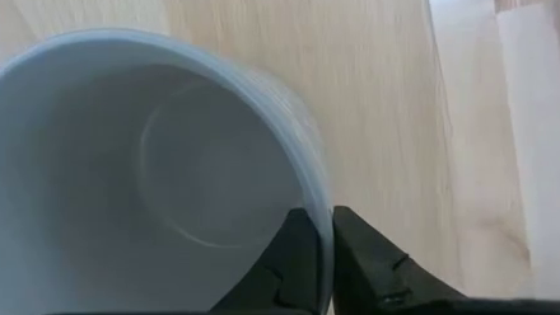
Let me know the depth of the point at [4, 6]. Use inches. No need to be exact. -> 7in.
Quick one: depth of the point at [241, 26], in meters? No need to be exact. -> Somewhere near 0.17m.
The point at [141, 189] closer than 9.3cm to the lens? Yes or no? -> No.
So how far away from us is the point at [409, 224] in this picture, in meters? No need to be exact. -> Roughly 0.19m.
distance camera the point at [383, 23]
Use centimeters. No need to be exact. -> I'd estimate 17cm.
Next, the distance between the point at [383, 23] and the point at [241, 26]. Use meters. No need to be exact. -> roughly 0.06m
